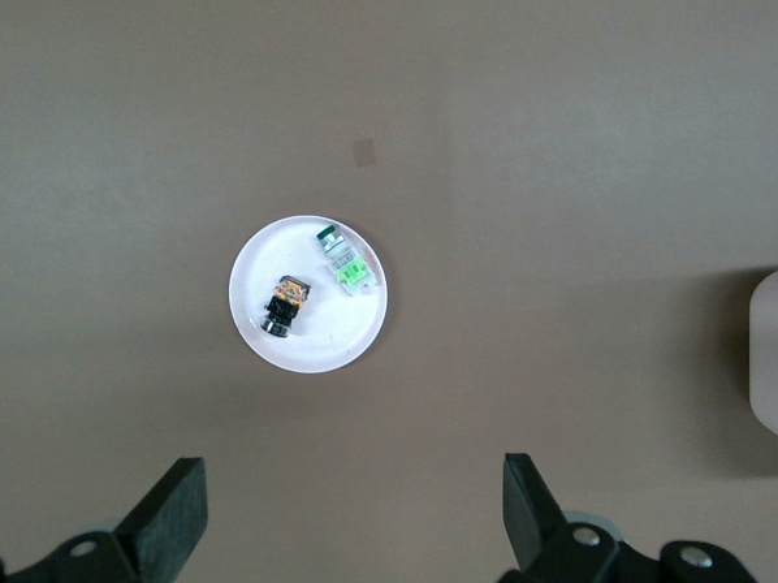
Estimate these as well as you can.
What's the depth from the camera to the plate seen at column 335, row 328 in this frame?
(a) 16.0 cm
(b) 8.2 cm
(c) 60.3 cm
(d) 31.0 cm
(c) 60.3 cm
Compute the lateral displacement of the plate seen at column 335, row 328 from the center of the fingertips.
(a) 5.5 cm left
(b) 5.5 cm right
(a) 5.5 cm left
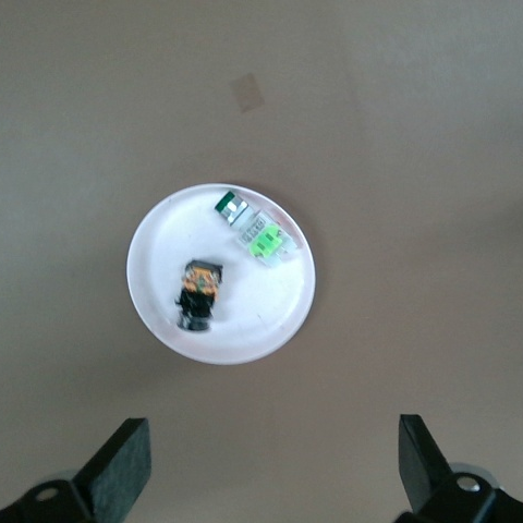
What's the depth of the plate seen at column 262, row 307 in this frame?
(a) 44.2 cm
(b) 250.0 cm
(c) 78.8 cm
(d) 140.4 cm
(a) 44.2 cm
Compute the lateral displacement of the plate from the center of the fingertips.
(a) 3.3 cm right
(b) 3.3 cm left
(b) 3.3 cm left
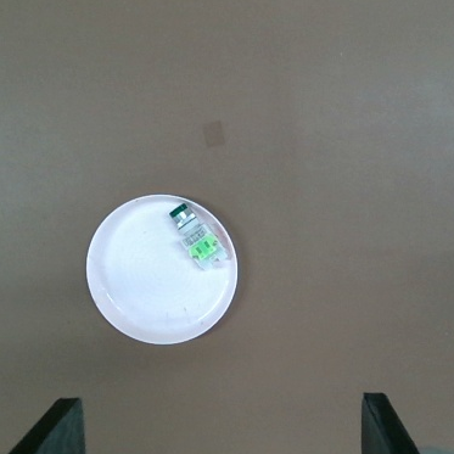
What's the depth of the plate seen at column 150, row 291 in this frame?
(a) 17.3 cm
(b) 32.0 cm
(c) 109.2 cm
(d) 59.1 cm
(d) 59.1 cm
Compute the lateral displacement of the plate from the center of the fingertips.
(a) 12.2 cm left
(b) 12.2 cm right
(a) 12.2 cm left
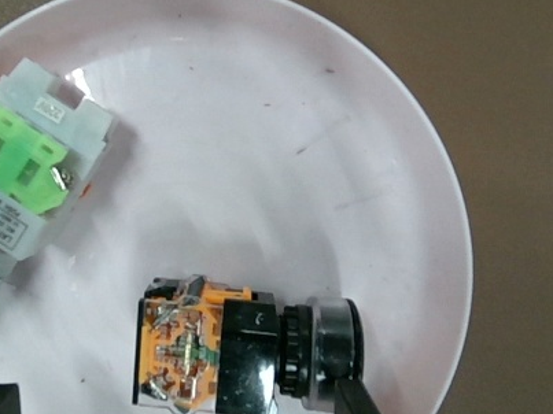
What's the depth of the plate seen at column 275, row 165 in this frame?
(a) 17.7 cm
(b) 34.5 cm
(a) 17.7 cm
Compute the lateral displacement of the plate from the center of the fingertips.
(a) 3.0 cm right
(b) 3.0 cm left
(a) 3.0 cm right
